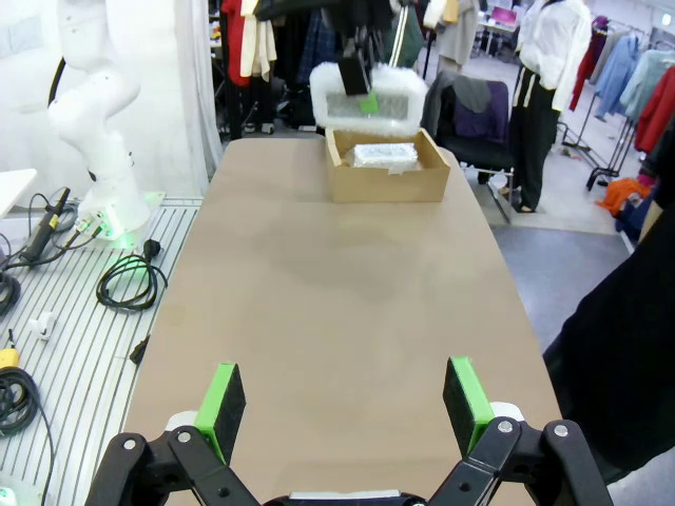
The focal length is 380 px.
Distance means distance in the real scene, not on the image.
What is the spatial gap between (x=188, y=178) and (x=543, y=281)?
6.381ft

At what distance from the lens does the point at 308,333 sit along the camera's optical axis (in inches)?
21.44

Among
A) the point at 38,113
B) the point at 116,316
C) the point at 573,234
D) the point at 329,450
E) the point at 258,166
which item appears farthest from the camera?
the point at 573,234

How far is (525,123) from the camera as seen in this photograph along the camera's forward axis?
213.1 cm

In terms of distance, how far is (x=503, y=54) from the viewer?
15.232ft

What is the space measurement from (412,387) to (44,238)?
92.7 centimetres

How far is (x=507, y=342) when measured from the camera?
0.546 meters

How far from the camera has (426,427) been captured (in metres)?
0.447

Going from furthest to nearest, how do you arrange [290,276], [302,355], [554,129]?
1. [554,129]
2. [290,276]
3. [302,355]

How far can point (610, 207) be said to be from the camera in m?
2.492

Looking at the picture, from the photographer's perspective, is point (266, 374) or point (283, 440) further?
point (266, 374)

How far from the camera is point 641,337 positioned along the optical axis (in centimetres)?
42.4

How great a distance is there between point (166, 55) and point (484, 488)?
1573 millimetres

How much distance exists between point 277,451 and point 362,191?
52.0 centimetres

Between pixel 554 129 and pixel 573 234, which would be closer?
pixel 554 129

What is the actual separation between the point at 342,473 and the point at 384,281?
31.9 cm

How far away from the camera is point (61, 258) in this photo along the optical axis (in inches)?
31.22

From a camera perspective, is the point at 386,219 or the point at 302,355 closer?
the point at 302,355

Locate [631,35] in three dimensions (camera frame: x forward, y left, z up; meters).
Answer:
(2.066, -2.408, 1.867)

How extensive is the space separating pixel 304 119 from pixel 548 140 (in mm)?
1945

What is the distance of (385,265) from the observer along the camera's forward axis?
2.154 feet

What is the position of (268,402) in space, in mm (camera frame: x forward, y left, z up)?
(463, 89, -178)

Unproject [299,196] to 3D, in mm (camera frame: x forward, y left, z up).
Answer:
(789, 82, 136)
